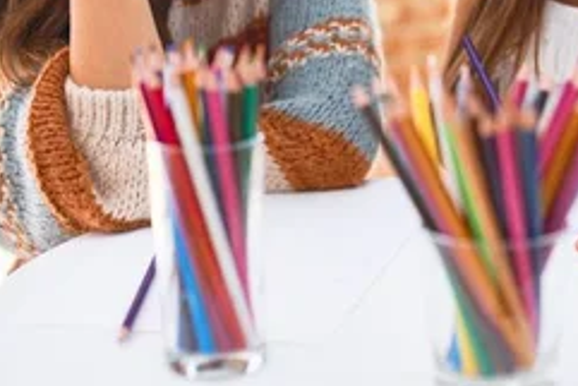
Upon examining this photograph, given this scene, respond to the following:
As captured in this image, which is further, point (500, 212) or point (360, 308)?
point (360, 308)

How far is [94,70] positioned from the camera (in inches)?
44.9

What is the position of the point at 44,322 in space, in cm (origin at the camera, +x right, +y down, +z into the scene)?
(-15, 8, 89)

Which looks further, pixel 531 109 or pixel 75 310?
pixel 75 310

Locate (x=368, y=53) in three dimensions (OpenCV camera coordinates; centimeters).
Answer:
(7, -13, 125)

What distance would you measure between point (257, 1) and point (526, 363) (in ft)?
2.42

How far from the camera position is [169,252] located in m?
0.79

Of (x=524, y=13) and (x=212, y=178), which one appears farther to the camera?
(x=524, y=13)

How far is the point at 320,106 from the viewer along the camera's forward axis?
3.86 ft

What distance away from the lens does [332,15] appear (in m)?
1.27

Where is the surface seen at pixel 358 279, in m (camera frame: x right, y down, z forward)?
(0.05, 0.06, 0.95)

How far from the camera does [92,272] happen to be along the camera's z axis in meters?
0.99

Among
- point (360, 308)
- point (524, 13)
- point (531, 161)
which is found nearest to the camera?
point (531, 161)

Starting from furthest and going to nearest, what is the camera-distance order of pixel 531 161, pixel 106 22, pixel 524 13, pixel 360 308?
pixel 524 13 > pixel 106 22 > pixel 360 308 > pixel 531 161

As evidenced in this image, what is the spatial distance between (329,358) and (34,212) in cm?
40

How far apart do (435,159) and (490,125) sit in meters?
0.06

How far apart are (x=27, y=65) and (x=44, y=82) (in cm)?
10

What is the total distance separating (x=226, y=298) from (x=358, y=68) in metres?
0.49

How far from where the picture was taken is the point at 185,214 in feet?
2.53

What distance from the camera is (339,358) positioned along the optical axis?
82cm

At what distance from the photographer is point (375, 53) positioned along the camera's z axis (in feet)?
4.14

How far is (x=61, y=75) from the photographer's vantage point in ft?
3.78

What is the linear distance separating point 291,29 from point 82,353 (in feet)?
1.79
